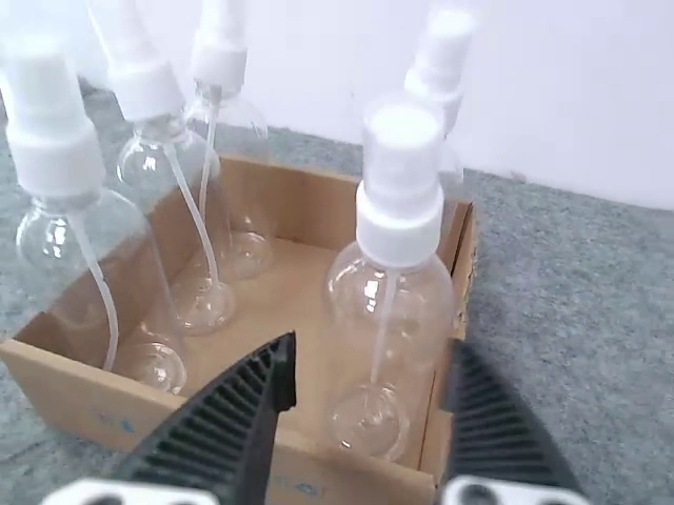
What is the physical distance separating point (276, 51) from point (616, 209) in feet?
1.105

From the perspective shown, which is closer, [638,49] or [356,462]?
[356,462]

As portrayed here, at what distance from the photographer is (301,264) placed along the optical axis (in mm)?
334

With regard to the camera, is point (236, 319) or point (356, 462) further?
point (236, 319)

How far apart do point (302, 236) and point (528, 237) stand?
17.6 cm

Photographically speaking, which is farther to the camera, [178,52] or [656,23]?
[178,52]

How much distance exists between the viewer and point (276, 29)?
44.0cm

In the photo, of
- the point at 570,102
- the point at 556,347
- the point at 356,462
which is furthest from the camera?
the point at 570,102

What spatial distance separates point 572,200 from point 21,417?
0.415 m

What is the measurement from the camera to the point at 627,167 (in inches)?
16.06

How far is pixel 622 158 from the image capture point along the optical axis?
40.4 cm

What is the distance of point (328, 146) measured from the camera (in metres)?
0.481

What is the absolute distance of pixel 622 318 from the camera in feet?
1.039

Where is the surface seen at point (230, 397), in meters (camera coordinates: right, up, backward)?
(-0.025, -0.031, -0.102)

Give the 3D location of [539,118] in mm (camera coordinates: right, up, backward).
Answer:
(166, 116, -410)

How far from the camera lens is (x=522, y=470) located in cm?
8.3

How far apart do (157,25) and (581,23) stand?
389 millimetres

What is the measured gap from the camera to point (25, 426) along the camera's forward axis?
0.231 metres

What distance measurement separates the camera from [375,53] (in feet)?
1.387

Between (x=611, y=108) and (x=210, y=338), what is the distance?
0.354 metres

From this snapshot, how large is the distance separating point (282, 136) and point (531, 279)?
28.9cm

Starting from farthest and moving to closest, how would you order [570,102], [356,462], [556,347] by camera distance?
[570,102], [556,347], [356,462]

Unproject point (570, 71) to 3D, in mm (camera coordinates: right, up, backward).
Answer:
(177, 145, -378)
